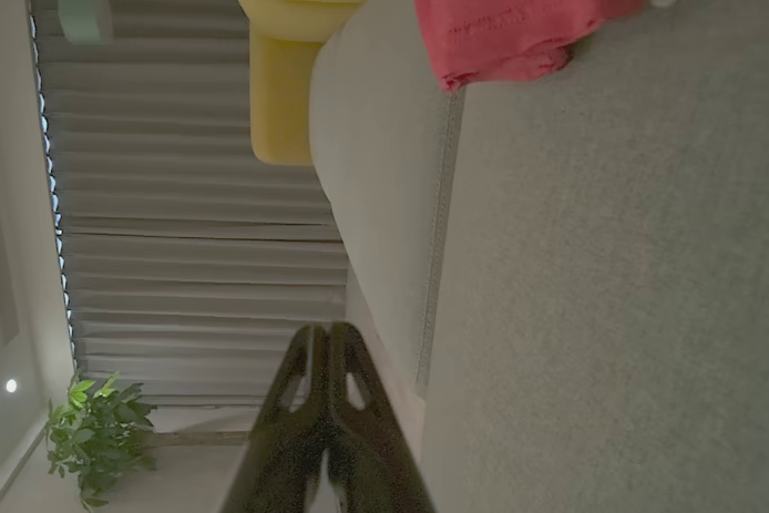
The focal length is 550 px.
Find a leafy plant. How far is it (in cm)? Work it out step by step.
Position in the image: (96, 427)
Opposite edges: (51, 472), (145, 402)
Size in pixels = √((145 − 51)² + (472 − 402)²) = 117 px
Real size ≈ 70.6 cm
Depth = focal length × real size / size in pixels = 550 × 70.6 / 117 = 331.9 cm
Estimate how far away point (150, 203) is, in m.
3.665
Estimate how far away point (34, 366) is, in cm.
402.7
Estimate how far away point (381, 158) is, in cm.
70.9
